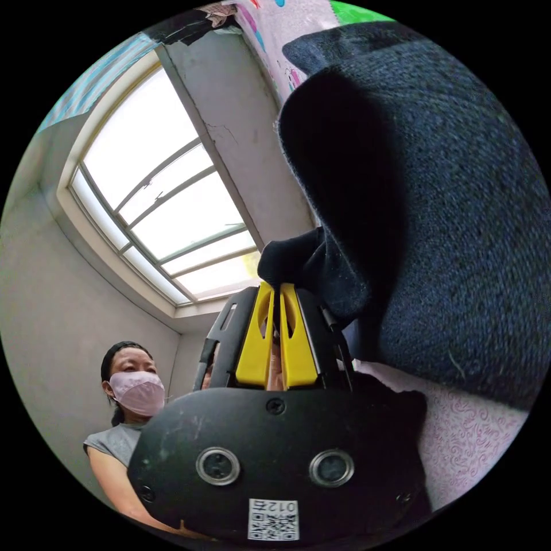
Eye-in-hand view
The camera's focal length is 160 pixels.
(1) Guess how far point (279, 236) is from the lens. I need it in meters. Answer in a sentence.
Solution: In camera coordinates, point (279, 236) has a depth of 1.38 m.
